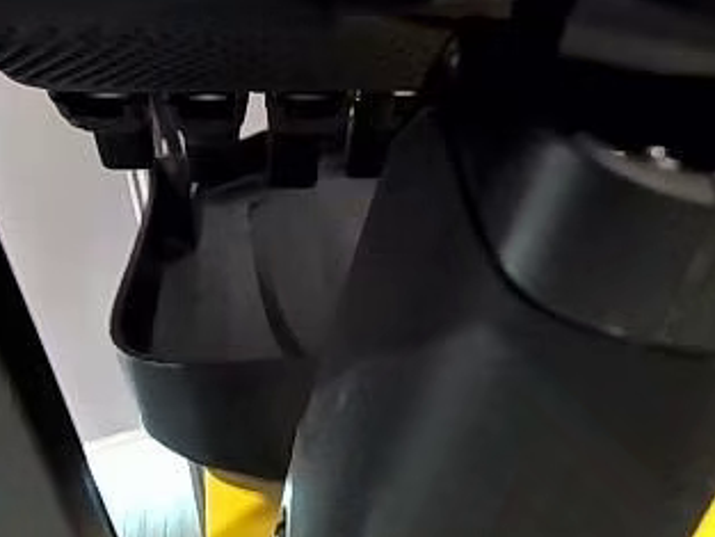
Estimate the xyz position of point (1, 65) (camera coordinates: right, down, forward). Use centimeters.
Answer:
(-4.0, -2.3, 7.2)

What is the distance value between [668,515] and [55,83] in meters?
0.08

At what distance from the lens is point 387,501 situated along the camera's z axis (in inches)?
3.02

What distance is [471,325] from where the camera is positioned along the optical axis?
65mm

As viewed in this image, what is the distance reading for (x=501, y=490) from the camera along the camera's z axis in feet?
0.24

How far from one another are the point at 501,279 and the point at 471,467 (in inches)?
0.82

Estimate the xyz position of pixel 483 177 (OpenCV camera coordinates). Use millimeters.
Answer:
(10, -8, 60)

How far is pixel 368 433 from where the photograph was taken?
0.252 feet

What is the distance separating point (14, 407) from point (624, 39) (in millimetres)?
95

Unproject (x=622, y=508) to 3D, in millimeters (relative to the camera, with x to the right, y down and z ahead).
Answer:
(25, 23, 72)

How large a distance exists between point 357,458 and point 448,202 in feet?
0.10

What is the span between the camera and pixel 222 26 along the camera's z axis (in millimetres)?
63

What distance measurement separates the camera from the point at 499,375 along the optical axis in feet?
0.22

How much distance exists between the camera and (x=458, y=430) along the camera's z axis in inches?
2.75

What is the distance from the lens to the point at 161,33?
6.4cm

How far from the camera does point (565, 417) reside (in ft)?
0.22

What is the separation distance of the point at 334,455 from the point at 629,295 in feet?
0.12

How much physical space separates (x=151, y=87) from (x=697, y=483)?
71 millimetres
